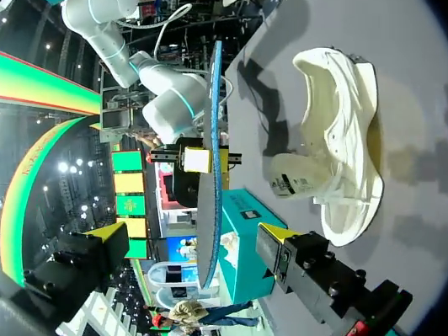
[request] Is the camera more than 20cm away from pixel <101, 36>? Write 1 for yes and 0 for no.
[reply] 1
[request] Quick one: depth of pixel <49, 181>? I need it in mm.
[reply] 3275mm
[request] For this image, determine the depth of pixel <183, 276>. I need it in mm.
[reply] 5369mm
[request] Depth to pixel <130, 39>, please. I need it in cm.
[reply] 174.7cm
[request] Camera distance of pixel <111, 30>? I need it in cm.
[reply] 31.7cm
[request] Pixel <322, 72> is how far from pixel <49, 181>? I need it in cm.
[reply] 596.6cm
